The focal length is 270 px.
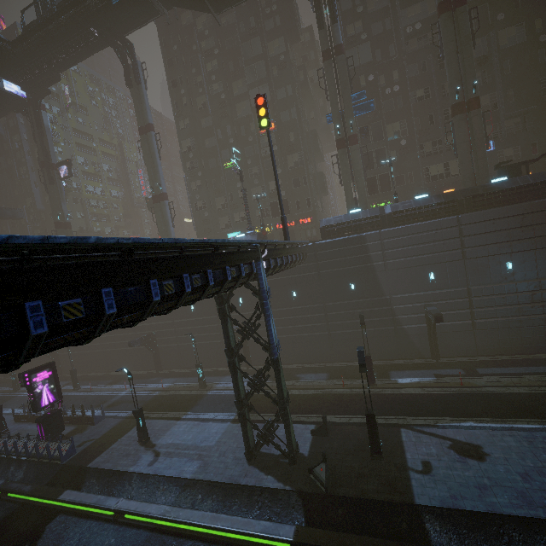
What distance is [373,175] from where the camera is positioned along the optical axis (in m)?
32.7

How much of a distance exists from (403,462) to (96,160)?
7528 centimetres

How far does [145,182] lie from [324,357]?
69735 millimetres

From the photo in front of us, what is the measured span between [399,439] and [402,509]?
13.3 ft

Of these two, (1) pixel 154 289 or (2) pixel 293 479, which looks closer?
(1) pixel 154 289

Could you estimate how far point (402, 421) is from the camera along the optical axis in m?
16.6

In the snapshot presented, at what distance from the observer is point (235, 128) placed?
126 feet

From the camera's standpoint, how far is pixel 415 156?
32500 millimetres

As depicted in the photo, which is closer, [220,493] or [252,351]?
[220,493]

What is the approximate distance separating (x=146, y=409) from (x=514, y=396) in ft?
90.4

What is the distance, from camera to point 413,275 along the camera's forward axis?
78.6 feet

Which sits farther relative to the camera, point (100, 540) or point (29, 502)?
point (29, 502)

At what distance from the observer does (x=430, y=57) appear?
30.4 metres

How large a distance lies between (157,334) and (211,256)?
2785 cm

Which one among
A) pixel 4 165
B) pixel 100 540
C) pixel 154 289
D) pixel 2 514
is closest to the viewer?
pixel 154 289

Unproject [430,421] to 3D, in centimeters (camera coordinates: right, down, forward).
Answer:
(934, 884, 1620)

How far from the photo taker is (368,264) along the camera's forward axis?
2484 centimetres

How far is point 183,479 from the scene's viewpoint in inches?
602

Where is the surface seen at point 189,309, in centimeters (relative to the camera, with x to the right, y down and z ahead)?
(-964, 420, 3164)

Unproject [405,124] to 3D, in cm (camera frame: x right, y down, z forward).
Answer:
(1582, -1776, 3256)

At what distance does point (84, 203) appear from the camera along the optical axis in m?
57.4

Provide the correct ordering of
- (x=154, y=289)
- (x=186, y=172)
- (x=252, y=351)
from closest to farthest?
(x=154, y=289)
(x=252, y=351)
(x=186, y=172)

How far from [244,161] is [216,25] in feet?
60.6
